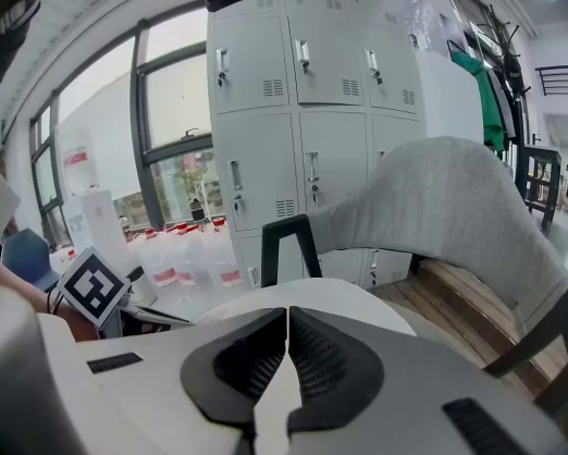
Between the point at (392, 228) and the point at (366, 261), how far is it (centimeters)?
About 43.9 cm apart.

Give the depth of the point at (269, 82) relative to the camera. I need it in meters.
The point at (269, 82) sits about 0.478 m away.

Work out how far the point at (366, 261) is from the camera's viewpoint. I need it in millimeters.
I'd estimate 744 mm.

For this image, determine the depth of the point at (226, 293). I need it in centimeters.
That's 95.7 cm.

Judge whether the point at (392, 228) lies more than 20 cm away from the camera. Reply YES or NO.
YES

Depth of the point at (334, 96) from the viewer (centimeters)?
The point at (334, 96) sits about 50.3 cm away.

